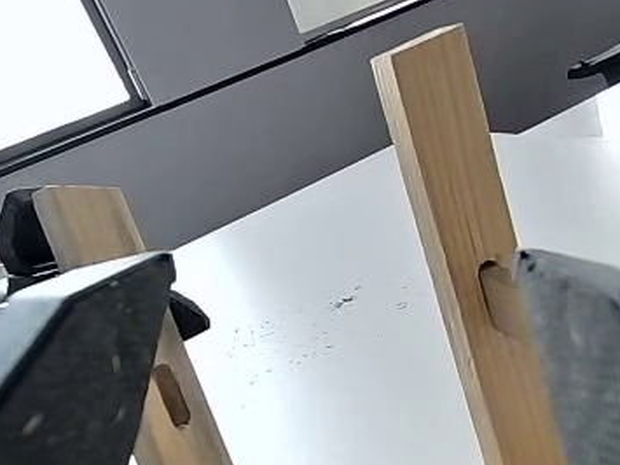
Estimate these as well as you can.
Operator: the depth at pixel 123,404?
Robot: The camera is 86mm from pixel 123,404.
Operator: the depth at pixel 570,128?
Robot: The camera is 726mm from pixel 570,128.
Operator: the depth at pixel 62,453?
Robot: The camera is 72mm from pixel 62,453.
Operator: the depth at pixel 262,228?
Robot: The camera is 868mm from pixel 262,228.
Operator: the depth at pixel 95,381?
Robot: The camera is 79mm from pixel 95,381.
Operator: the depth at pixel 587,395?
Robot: The camera is 74mm from pixel 587,395.
